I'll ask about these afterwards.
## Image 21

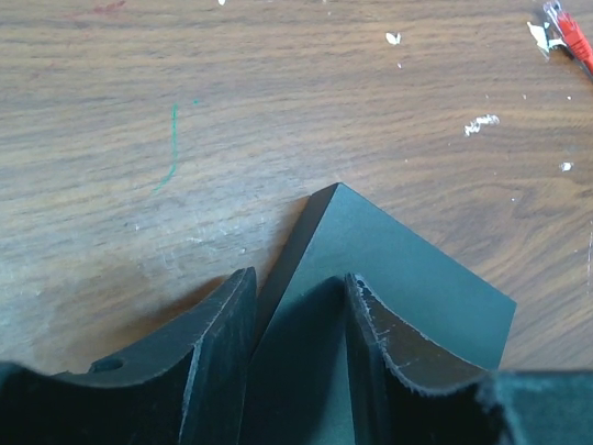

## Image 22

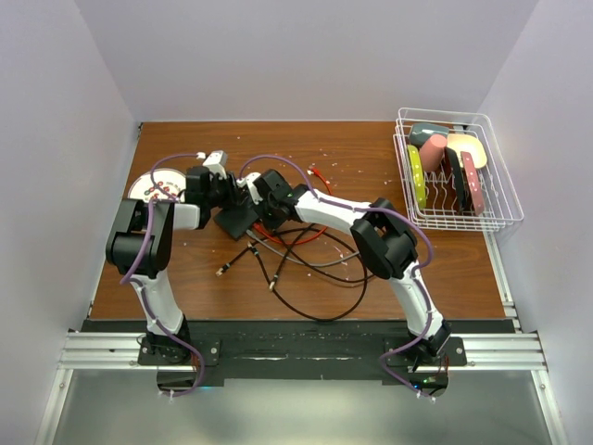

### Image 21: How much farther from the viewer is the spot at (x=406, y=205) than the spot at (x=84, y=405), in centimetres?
15

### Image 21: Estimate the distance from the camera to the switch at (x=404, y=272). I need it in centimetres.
16

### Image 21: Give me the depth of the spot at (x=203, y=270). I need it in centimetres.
16

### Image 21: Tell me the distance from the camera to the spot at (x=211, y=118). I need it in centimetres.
17

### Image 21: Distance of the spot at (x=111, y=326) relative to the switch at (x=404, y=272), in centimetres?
10

